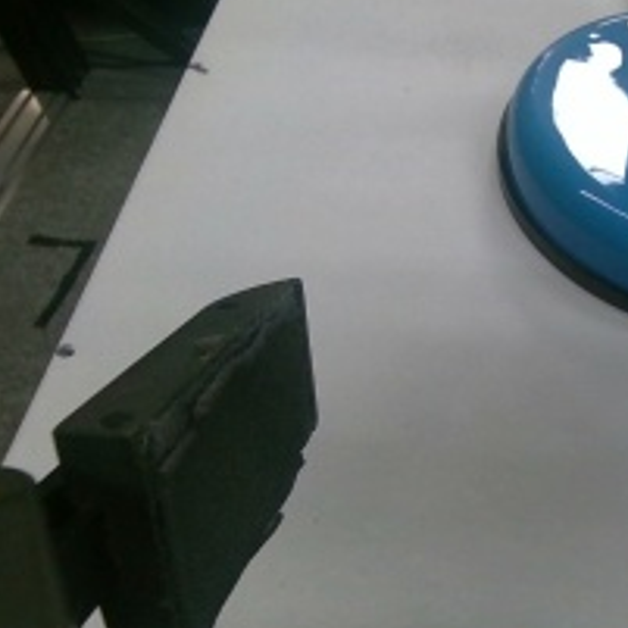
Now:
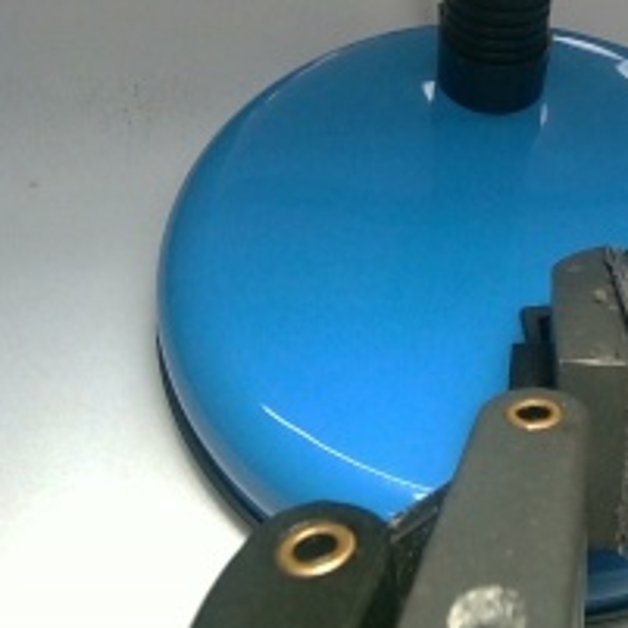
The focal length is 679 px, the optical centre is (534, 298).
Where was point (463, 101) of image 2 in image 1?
out of view
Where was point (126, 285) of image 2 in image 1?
[470, 146]
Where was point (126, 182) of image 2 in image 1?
[460, 92]
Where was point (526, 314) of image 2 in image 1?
out of view
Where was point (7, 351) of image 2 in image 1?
[414, 170]
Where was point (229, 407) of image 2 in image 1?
[562, 191]
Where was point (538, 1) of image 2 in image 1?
out of view
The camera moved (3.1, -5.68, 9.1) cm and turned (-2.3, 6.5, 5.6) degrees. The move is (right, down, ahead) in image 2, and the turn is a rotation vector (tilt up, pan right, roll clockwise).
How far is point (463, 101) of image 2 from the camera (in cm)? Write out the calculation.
In image 1: out of view, so can't triangulate
Depth by eye ≈ 15.0 cm
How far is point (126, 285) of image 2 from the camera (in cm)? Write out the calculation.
In image 1: (470, 146)
Lens distortion: small
Without the rotation = (470, 146) rotated by (2.3, -6.5, -5.6) degrees = (374, 125)
Shift in x = 374 - 126 = 248 px
Pixels from centre = 374 - 534 = -160 px
Depth = (focal length · move right - pixels from centre · move ahead) / shift = (679 · 3.1 - (-160) · 9.1) / 248 = (2104.9 - (-1456)) / 248 = 3560.9 / 248 = 14.4 cm
